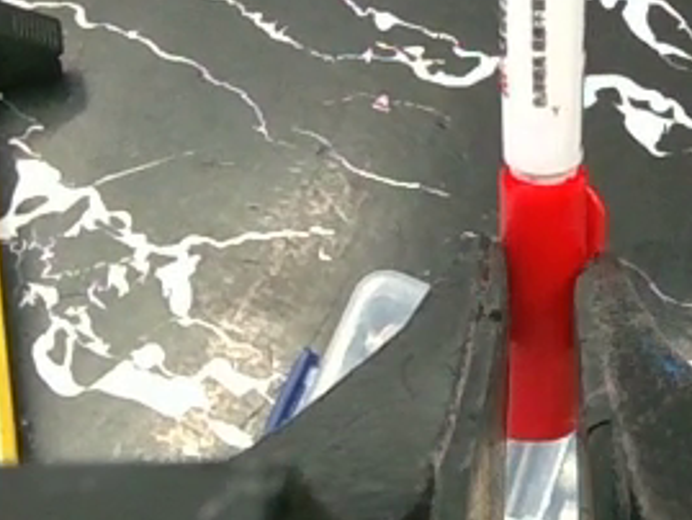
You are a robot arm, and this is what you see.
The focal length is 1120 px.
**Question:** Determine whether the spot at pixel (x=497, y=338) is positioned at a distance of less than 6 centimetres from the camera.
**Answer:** no

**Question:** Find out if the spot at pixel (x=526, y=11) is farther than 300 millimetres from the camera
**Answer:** no

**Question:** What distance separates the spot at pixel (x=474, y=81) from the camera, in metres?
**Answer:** Approximately 0.374 metres.

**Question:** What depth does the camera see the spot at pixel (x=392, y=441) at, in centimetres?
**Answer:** 8.6 centimetres or so.

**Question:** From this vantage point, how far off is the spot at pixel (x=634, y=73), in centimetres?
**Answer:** That's 37.8 centimetres.

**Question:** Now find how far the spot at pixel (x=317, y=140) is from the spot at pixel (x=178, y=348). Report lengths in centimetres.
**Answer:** Just about 7.8 centimetres.

